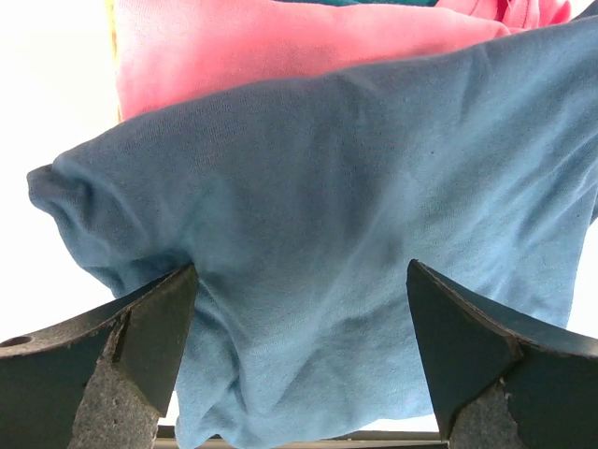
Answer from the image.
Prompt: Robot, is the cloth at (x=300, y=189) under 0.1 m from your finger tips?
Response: Yep

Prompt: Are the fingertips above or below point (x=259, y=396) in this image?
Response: Above

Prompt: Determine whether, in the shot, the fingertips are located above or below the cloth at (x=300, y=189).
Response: Below

